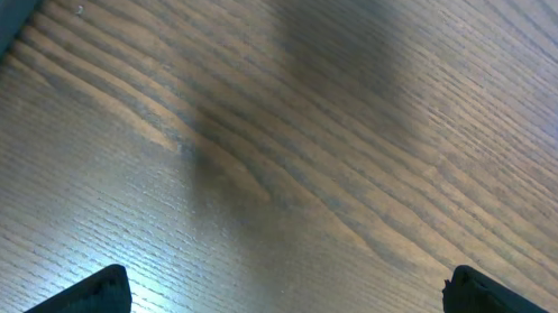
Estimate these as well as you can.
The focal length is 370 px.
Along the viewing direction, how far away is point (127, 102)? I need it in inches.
8.1
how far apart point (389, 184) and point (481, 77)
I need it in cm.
10.6
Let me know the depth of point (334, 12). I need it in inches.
9.3
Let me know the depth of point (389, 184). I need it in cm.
23.3
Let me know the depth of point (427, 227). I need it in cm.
23.5
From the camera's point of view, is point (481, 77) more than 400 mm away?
No
